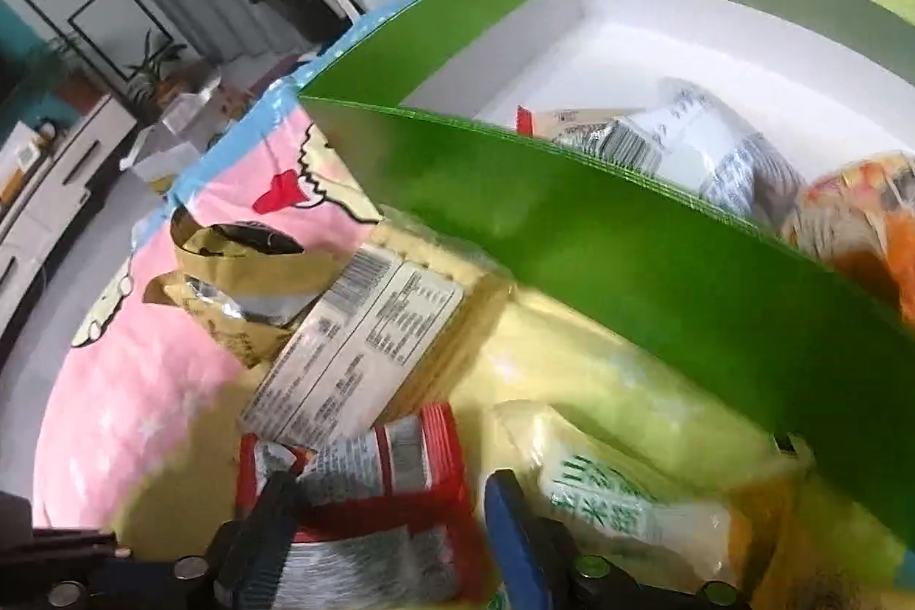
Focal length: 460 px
Locate a gold bag and estimate the distance from the camera (mm). (237, 295), 151mm
Point to a cream packet, then give the depth in mm. (370, 346), 146mm
